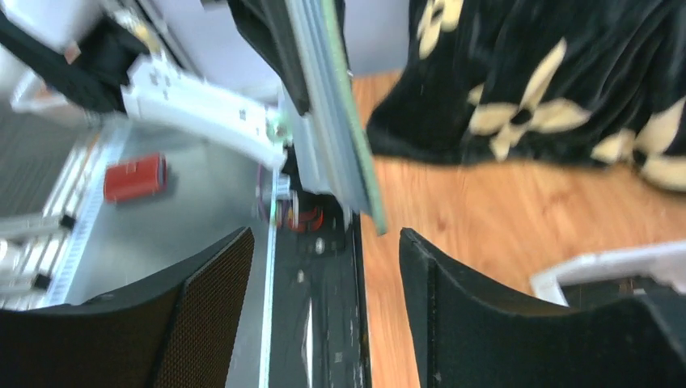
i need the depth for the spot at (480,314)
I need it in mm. 65 mm.
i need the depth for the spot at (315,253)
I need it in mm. 505 mm.
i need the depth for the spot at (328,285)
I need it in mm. 478 mm.
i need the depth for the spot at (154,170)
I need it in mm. 619 mm.
